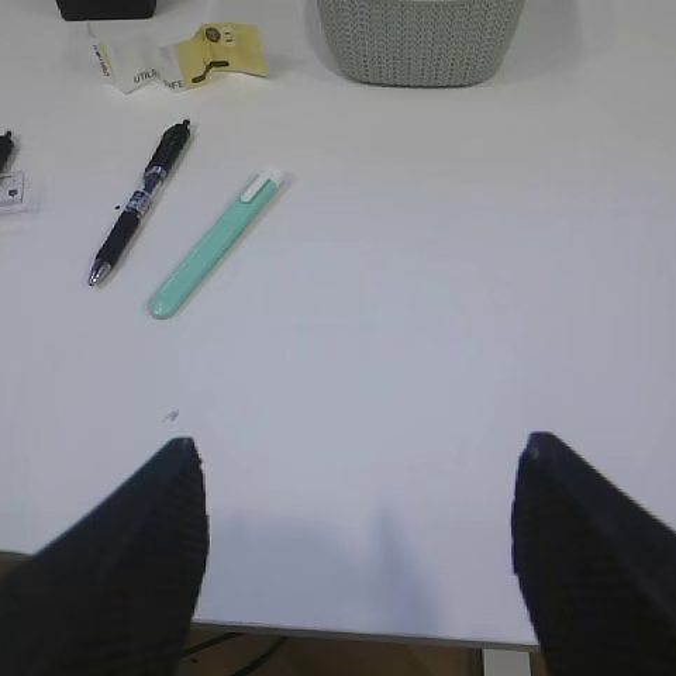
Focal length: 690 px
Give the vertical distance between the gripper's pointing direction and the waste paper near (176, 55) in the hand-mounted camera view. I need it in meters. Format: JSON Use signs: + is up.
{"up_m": 0.034}
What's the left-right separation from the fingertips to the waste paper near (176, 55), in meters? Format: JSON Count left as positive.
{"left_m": 0.118}
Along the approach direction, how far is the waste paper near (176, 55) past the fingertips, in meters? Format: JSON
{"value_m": 0.432}
